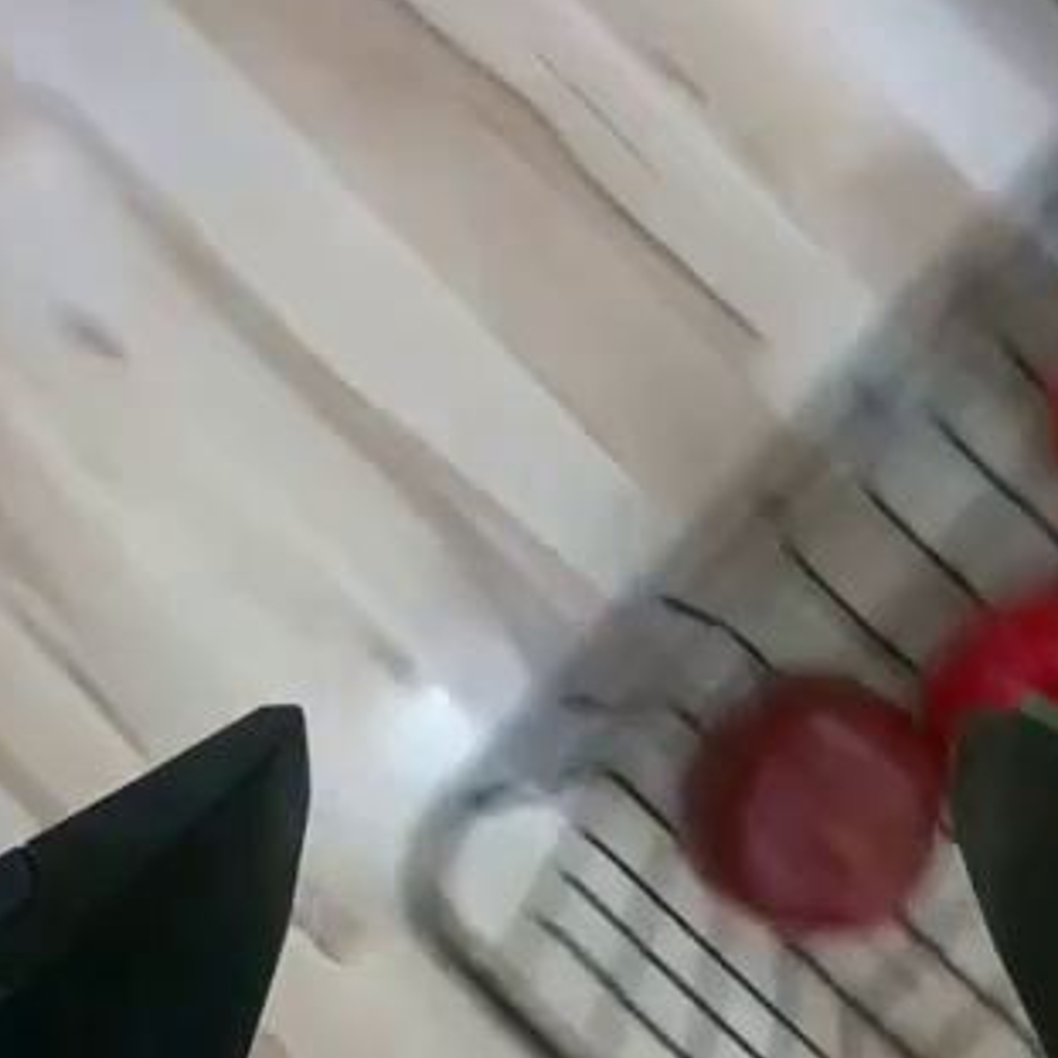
the dark red round fruit seen at (x=811, y=784) width estimate (m): 0.061
estimated depth of the dark red round fruit seen at (x=811, y=784) (m): 0.265
